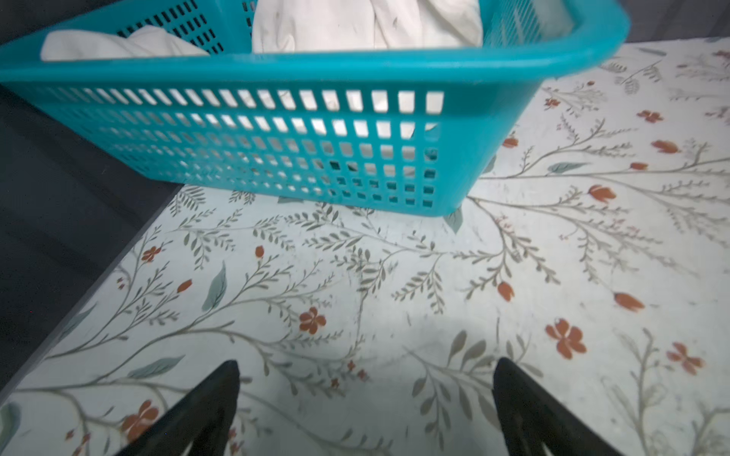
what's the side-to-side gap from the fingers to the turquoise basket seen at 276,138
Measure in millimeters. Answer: From here, 45mm left.
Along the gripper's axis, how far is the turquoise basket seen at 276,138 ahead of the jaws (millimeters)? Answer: 80mm forward.
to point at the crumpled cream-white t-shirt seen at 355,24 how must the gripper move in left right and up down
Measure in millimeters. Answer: 6mm left and 145mm up should do it.
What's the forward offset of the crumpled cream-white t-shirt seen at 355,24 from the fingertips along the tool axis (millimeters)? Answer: The crumpled cream-white t-shirt seen at 355,24: 266mm.
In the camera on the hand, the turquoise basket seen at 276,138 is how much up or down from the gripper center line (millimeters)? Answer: Should be 66mm up.
